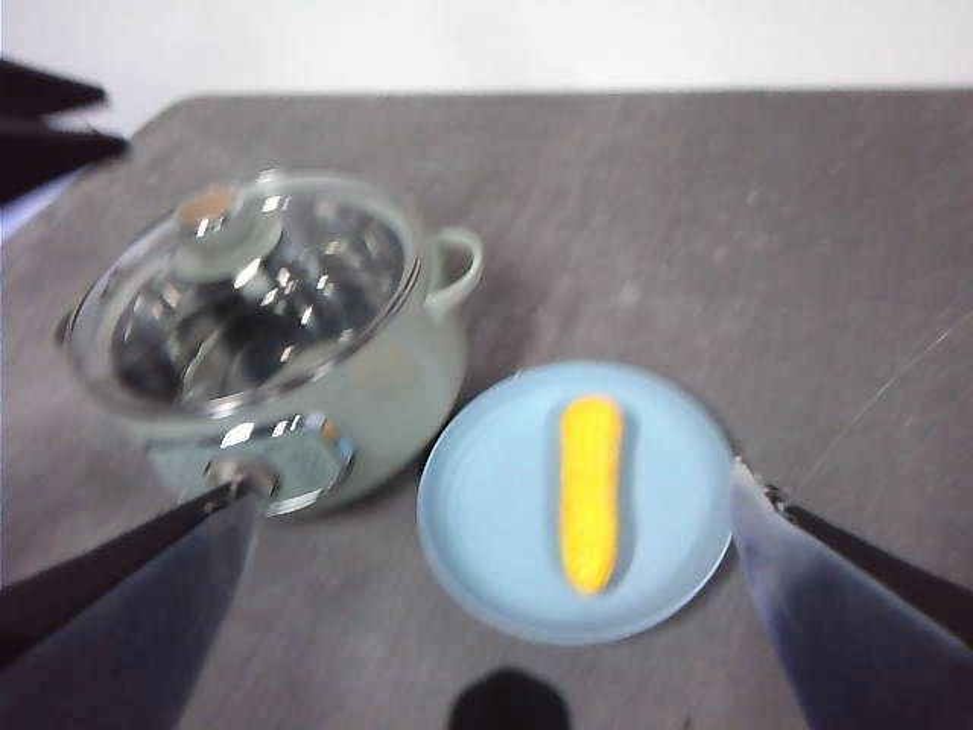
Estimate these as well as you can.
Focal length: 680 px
**Looking at this frame, how far are the fingertips from the corn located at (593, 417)?
[A] 45.2 centimeters
[B] 31.9 centimeters**
B

**Along the gripper's axis, how far is the plate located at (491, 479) ahead of the jaws?
[A] 14.7 centimeters
[B] 29.1 centimeters**
B

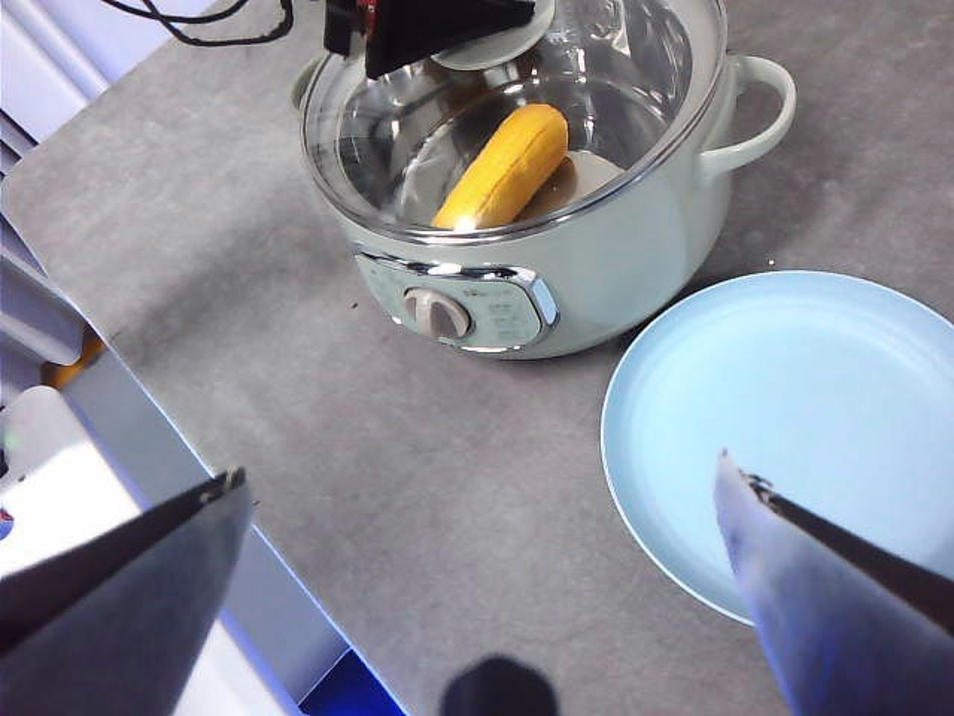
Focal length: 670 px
**Looking at this frame, how far are the fingertips from the lid located at (628, 67)?
[A] 22.9 centimeters
[B] 37.9 centimeters**
B

**Along the gripper's axis, how far is the plate located at (813, 373) ahead of the jaws?
[A] 23.3 centimeters
[B] 47.0 centimeters**
A

